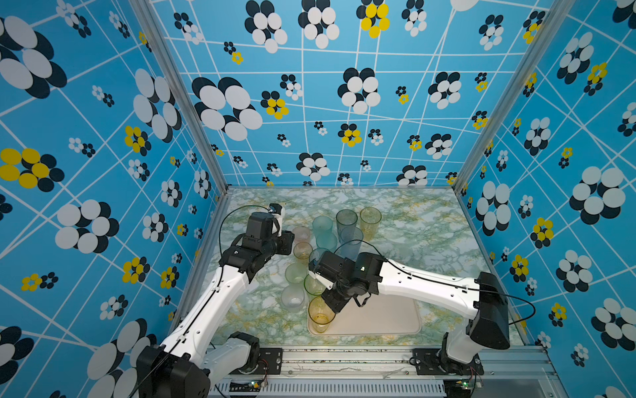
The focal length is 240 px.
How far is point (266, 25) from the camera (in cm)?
75.7
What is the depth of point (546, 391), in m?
0.707
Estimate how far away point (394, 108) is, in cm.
95.5
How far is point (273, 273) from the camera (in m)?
0.943
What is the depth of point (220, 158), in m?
1.137
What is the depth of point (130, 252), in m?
0.690
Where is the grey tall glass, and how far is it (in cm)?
(345, 218), 98.0 cm
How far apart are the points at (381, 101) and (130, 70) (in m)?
0.803
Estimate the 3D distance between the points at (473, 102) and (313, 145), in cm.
65.3
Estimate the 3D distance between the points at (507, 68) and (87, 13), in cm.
120.6
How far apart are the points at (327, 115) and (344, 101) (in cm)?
8.5
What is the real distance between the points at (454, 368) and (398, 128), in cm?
85.2
